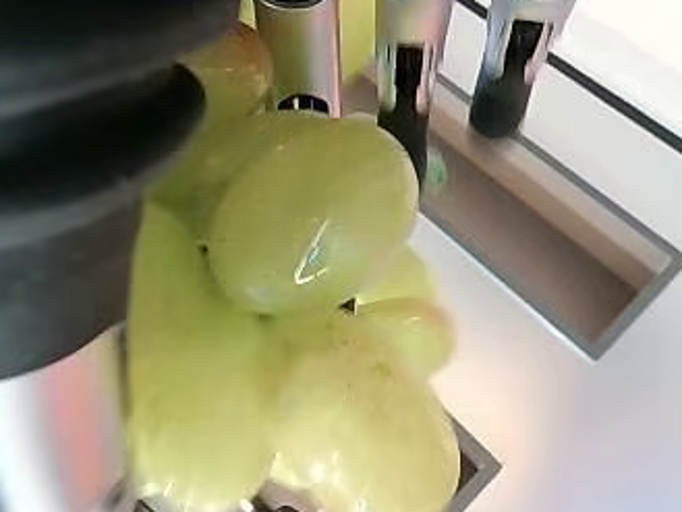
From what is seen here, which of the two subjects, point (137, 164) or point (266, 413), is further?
point (266, 413)

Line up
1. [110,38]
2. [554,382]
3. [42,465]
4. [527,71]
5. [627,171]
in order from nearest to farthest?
[110,38], [42,465], [527,71], [554,382], [627,171]

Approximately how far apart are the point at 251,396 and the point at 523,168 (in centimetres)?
141.0

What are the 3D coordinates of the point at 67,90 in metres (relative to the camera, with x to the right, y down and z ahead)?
(-0.021, -0.013, 0.052)

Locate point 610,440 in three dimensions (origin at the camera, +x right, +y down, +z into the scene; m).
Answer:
(0.487, 0.334, 1.160)

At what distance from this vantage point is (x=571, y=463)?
3.768 feet

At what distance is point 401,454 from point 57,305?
0.214ft

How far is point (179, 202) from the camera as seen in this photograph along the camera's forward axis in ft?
0.370

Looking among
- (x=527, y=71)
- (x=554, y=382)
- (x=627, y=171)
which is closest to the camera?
(x=527, y=71)

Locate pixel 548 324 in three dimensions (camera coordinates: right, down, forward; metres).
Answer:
(0.410, 0.136, 1.277)

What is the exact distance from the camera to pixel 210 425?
104 millimetres

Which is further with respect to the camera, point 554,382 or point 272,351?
point 554,382

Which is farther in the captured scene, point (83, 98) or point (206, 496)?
point (206, 496)

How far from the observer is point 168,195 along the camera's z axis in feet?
0.375

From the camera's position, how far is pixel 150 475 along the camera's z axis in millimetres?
104

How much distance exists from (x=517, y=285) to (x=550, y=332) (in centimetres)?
11.9

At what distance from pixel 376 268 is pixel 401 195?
0.044ft

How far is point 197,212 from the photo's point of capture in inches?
4.34

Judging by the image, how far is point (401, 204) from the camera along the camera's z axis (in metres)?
0.115

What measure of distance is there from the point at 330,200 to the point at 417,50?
0.152ft

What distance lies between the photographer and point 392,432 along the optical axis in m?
0.112

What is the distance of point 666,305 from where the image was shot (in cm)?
126.3
